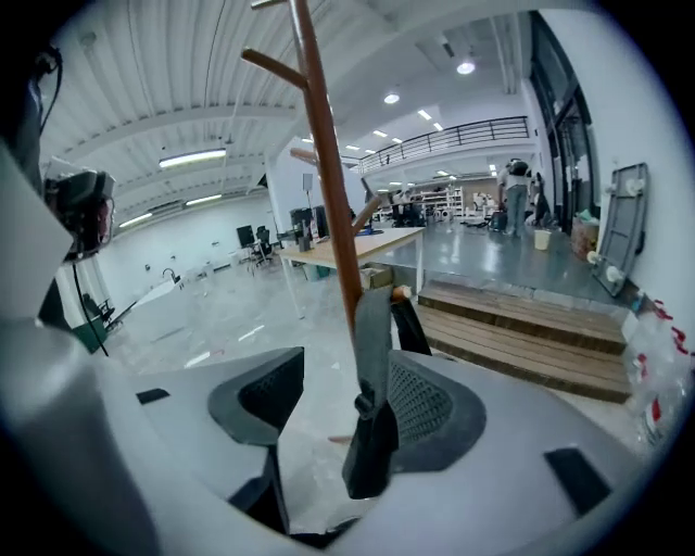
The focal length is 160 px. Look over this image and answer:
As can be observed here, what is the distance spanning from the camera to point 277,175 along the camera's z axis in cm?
340.8

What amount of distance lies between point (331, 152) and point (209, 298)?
406.3cm

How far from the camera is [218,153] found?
2.007m

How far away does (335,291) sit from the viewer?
2.272m

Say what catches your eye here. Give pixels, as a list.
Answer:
- low peg (402, 290)

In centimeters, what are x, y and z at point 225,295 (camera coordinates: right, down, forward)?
(-241.5, 44.1, 285.9)

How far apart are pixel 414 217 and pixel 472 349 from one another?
3.842 m

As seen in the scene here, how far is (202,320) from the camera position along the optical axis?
2071 mm

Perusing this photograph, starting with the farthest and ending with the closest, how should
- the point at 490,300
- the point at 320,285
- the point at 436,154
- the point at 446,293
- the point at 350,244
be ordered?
the point at 436,154
the point at 320,285
the point at 446,293
the point at 490,300
the point at 350,244

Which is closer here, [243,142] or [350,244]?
[350,244]

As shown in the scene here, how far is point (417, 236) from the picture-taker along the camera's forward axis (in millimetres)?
1270

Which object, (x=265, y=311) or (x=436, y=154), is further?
(x=436, y=154)

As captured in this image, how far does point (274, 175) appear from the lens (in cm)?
336.6

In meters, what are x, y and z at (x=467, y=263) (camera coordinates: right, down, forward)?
(1.380, -0.121, 1.598)

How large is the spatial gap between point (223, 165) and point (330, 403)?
4521mm

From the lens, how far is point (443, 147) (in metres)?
4.022

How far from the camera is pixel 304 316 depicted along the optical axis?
183.0cm

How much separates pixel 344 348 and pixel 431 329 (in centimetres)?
70.8
